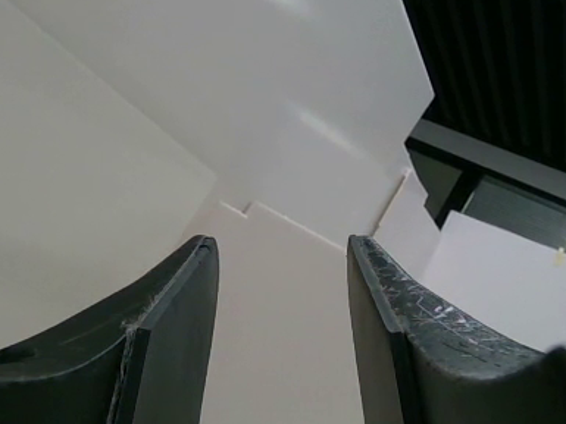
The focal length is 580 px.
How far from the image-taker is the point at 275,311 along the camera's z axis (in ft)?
3.28

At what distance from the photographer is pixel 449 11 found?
10.343 feet

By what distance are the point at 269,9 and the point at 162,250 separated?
48.6 centimetres

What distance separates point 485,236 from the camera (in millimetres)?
2307

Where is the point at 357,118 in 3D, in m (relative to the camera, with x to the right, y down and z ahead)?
(0.194, -0.243, 1.472)

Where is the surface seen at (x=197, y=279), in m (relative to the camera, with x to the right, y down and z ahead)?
(-0.017, 0.014, 0.120)

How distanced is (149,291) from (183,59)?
0.88 metres

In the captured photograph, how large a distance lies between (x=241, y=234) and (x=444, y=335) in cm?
101.1

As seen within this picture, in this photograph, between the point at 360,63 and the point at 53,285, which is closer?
the point at 53,285

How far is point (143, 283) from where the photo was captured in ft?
0.36

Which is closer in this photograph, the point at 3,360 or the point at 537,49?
the point at 3,360

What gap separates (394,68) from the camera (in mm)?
1509

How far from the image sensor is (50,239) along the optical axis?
0.88 m

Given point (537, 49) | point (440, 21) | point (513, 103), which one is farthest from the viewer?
point (513, 103)

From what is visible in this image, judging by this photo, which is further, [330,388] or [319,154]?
[319,154]

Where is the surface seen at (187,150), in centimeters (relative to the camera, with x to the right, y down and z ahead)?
(-17.0, -11.1, 102.9)

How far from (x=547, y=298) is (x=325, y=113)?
50.67 inches

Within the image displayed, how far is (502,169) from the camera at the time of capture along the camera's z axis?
424.6 centimetres

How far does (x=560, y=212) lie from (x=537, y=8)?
69.67 inches

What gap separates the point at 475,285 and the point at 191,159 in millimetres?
1550

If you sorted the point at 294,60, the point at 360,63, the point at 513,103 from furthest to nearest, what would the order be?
the point at 513,103 > the point at 360,63 > the point at 294,60

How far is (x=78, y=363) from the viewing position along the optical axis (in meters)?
0.07

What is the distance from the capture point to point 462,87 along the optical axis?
3817 millimetres
